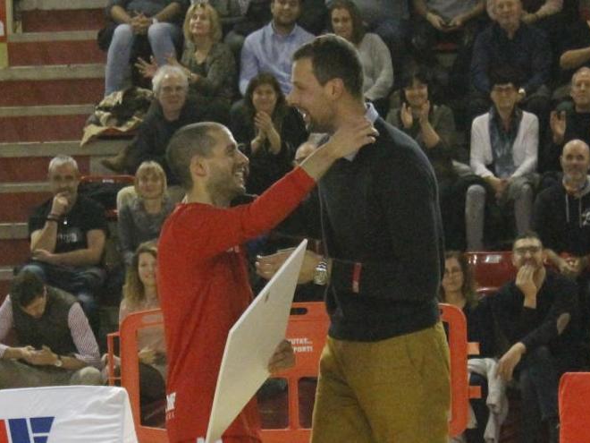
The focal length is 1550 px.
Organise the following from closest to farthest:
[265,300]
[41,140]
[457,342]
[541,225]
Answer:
[265,300], [457,342], [541,225], [41,140]

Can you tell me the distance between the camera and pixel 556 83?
11639 millimetres

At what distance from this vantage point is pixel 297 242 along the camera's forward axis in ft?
33.8

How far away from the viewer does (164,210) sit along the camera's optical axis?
419 inches

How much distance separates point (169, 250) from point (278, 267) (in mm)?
376

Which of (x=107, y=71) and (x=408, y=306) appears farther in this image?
(x=107, y=71)

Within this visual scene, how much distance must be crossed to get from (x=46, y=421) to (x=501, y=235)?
527 cm

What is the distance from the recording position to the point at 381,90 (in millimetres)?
11414

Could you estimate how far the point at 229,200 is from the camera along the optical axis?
5.40 meters

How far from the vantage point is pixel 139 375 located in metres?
8.62

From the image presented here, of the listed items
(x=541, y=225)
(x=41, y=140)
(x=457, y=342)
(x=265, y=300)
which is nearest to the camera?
(x=265, y=300)

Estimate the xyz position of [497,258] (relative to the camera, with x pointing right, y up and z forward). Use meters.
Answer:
(1.35, -0.24, 10.36)

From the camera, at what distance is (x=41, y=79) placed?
12.9 metres

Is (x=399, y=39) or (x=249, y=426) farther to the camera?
(x=399, y=39)

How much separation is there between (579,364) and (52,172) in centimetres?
388

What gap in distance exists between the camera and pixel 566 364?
31.4 feet

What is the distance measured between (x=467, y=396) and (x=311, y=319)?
3.07 feet

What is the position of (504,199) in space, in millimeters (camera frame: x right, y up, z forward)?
(1440, 154, 10696)

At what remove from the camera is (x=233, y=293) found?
5.25 metres

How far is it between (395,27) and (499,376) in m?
3.53

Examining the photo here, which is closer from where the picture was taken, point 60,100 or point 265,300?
point 265,300

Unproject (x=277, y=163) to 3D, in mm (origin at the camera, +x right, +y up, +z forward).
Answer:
(-118, 393, 10515)

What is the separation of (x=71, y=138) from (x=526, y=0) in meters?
3.81
